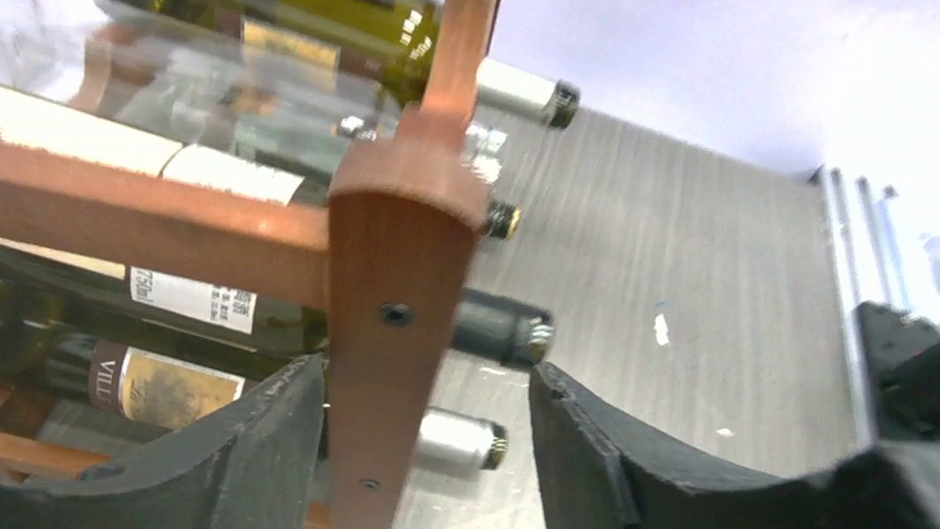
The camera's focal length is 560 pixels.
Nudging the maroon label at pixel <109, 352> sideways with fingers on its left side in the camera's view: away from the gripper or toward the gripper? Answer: Toward the gripper
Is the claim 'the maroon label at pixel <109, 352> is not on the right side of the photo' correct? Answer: Yes
